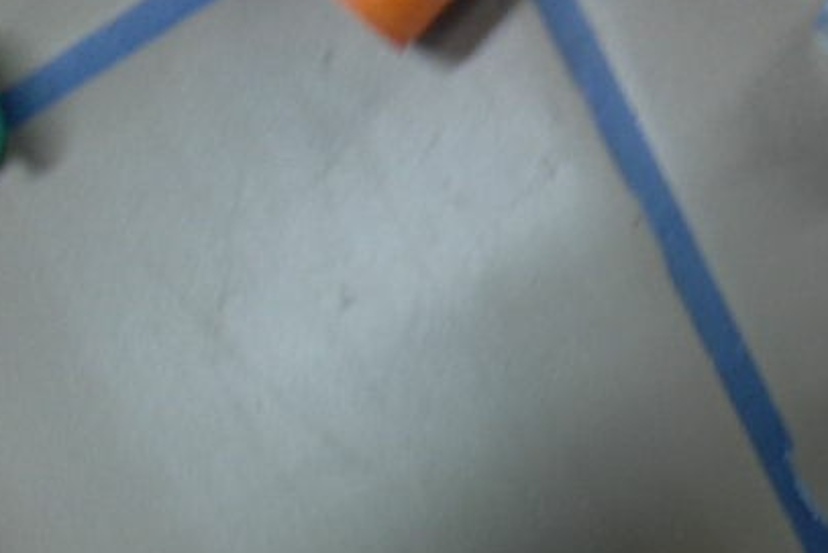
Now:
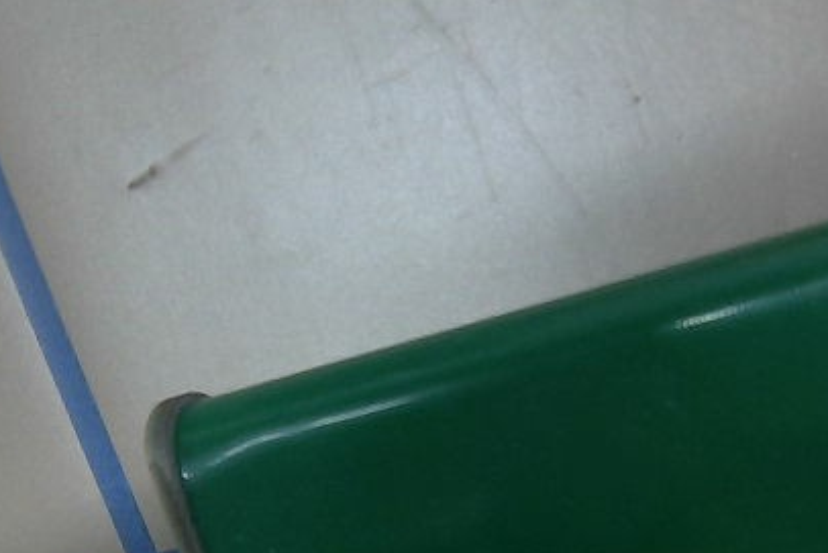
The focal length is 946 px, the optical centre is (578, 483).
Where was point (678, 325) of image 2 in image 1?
out of view
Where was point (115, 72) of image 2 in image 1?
[90, 521]
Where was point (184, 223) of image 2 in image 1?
out of view
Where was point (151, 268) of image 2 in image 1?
out of view
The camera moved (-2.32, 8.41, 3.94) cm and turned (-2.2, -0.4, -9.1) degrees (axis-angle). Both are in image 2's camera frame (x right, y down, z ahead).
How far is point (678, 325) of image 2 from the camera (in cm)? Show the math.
In image 1: out of view, so can't triangulate
Estimated depth ≈ 16.3 cm
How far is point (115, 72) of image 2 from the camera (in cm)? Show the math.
In image 1: (90, 521)
Lens distortion: small
With the camera's turn undone = (90, 521) rotated by (2.2, 0.4, 9.1) degrees = (101, 408)
Shift in y = 408 − 72 = 336 px
Pixels from centre = 408 − 483 = -75 px
Depth = (focal length × move down − pixels from centre × move ahead) ÷ shift = (946 × 8.41 − (-75) × 3.94) ÷ 336 = (7955.86 − (-295.5)) ÷ 336 = 8251.36 ÷ 336 = 24.6 cm
